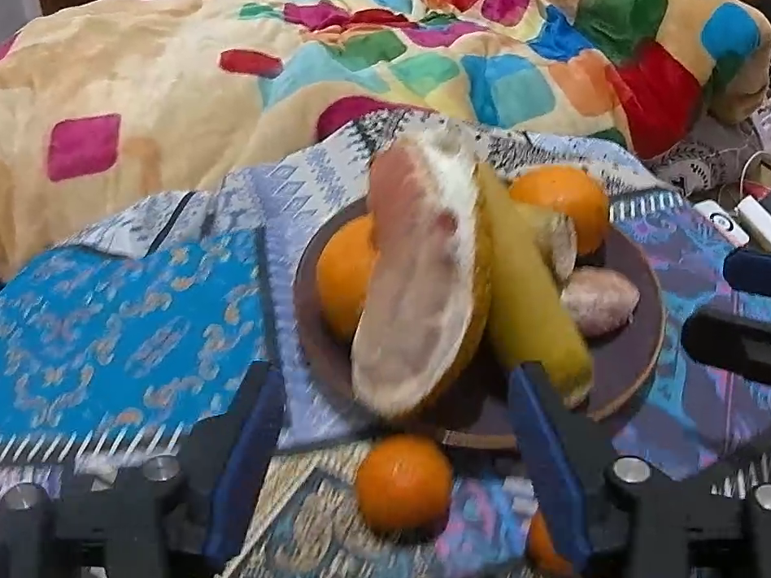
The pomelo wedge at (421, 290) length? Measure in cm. The maximum extent of the pomelo wedge at (421, 290) is roughly 11.1 centimetres.
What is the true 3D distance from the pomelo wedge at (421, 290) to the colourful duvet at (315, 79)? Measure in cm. Measured in 3D, the distance from the pomelo wedge at (421, 290) to the colourful duvet at (315, 79) is 37.7 centimetres.
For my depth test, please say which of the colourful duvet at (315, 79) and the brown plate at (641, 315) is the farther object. Between the colourful duvet at (315, 79) and the brown plate at (641, 315), the one lying at greater depth is the colourful duvet.
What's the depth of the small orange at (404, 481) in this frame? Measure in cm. From where the picture was taken, the small orange at (404, 481) is about 16.5 centimetres away.
